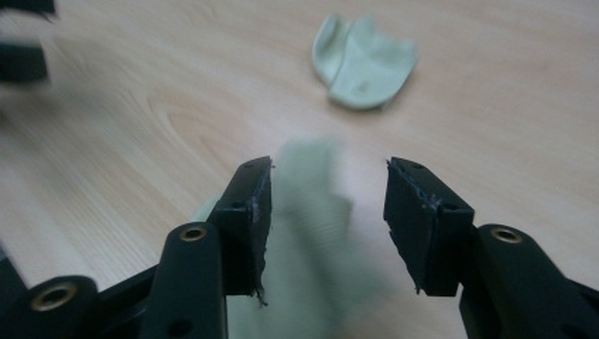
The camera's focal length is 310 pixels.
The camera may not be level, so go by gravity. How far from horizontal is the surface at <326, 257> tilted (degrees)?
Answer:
1°.
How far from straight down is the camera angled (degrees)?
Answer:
35°.
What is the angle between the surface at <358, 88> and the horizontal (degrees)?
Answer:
5°.
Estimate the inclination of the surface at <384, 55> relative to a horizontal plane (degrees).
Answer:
19°.
